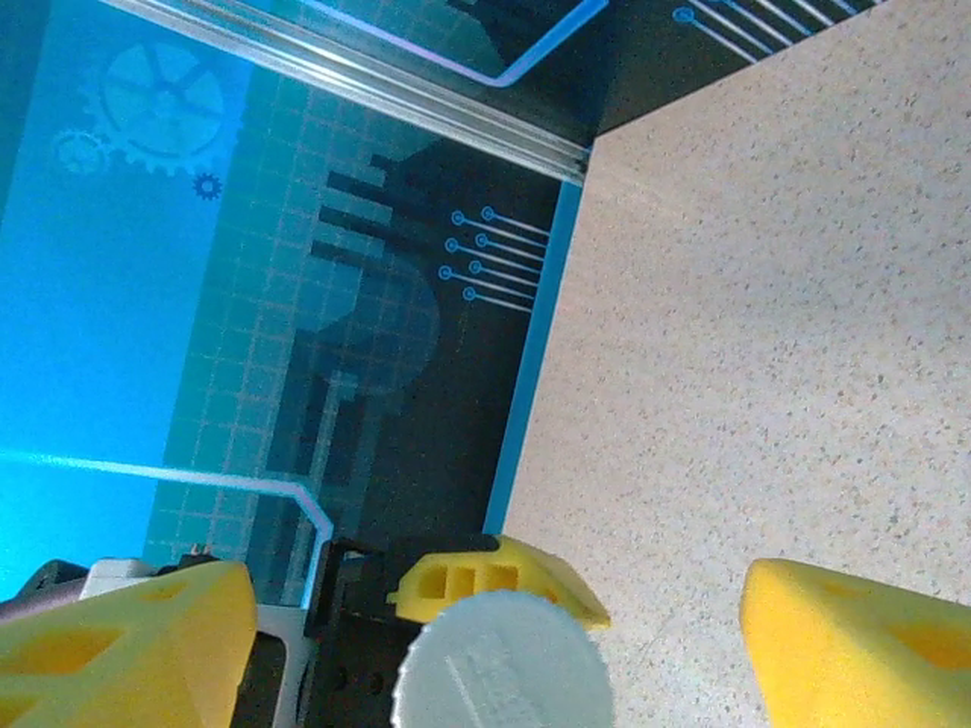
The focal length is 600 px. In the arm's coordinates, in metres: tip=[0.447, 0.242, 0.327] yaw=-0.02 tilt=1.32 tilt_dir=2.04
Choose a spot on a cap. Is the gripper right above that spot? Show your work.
Cap: pixel (504, 674)
Where the gripper would land: right of the image
Error right in the image ≈ -0.027 m
Error up in the image ≈ -0.010 m
Image right, in the arm's axes = (cos(yaw), sin(yaw)) = (cos(-0.02), sin(-0.02)) = (1.000, -0.020)
Image up, in the arm's axes = (-sin(yaw), cos(yaw)) = (0.020, 1.000)
Move = error right × image right + error up × image up = -0.027 × (1.000, -0.020) + (-0.010) × (0.020, 1.000) = (-0.027, -0.009) m
Target = tip + move = (0.447, 0.242) + (-0.027, -0.009) = (0.420, 0.233) m
Distance to move = √((-0.027)² + (-0.009)²) = 0.028 m
Lined up (within 0.02 m)? 0.028 ≥ 0.02, so no
